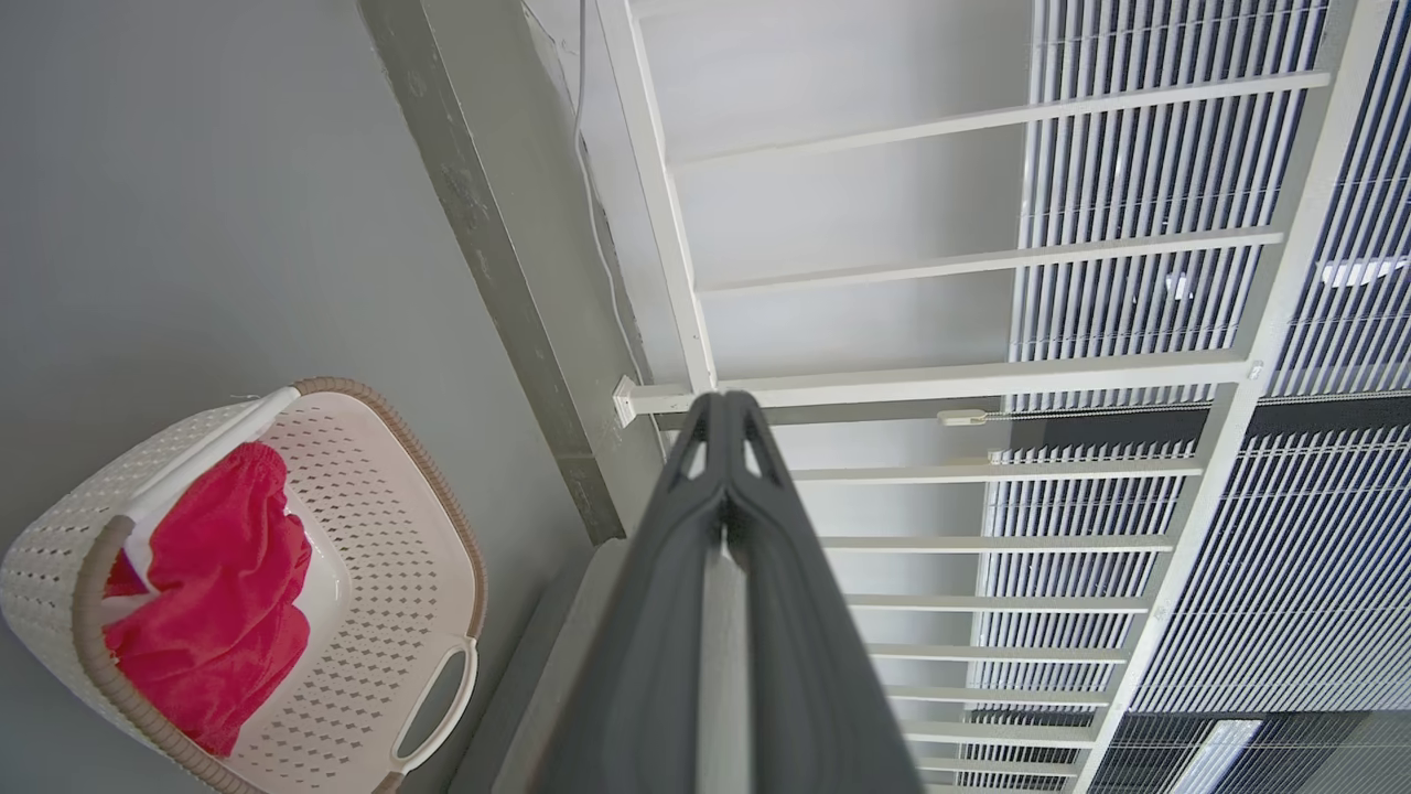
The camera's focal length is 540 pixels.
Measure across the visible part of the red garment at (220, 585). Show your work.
True size ~ 12.0 cm
Endpoints: (152, 536), (304, 646)
Size in pixels = sqrt((304 - 152)**2 + (646 - 536)**2) = 188 px
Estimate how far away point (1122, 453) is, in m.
0.960
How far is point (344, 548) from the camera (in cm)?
49.4
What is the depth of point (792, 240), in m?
1.011
